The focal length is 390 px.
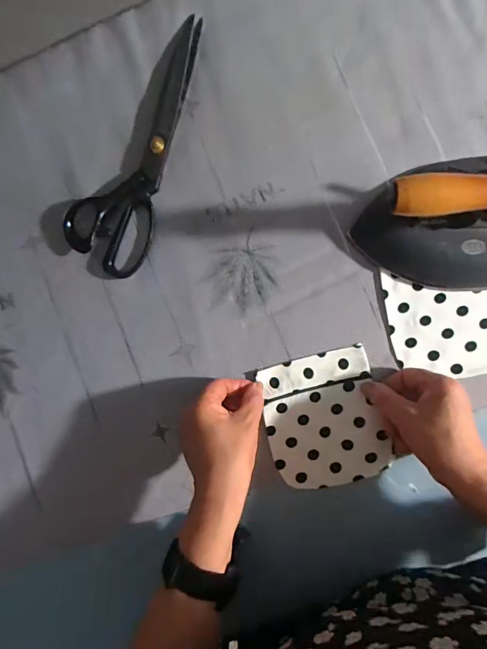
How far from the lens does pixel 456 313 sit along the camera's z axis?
15.80 inches

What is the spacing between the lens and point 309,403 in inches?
16.31

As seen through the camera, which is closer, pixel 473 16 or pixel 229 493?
pixel 229 493

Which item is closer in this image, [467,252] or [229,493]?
[229,493]

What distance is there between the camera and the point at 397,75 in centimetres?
41.6

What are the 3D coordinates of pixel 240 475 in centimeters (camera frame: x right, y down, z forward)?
(-0.3, 13.2, 33.8)

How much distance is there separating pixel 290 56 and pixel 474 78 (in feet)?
0.644

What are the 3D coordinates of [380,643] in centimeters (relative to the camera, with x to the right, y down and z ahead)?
(8.6, 20.1, 24.3)

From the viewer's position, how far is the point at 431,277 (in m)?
0.392

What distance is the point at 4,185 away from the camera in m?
0.468

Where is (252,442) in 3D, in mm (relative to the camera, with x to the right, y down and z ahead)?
(9, 109, 357)

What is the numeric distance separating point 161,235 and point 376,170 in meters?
0.244

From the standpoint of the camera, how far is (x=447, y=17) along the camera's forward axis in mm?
412

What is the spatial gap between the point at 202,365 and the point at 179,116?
280 millimetres

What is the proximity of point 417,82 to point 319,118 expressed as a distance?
0.358 ft

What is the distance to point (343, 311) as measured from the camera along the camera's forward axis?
41.6 centimetres

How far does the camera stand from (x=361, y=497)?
0.405 meters

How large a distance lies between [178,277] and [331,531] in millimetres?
316

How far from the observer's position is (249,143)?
43.1cm

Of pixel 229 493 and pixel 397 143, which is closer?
pixel 229 493

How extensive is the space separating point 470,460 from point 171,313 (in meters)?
0.318

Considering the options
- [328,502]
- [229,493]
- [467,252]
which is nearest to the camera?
[229,493]

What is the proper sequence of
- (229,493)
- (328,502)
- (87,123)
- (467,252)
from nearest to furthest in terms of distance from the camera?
(229,493)
(467,252)
(328,502)
(87,123)
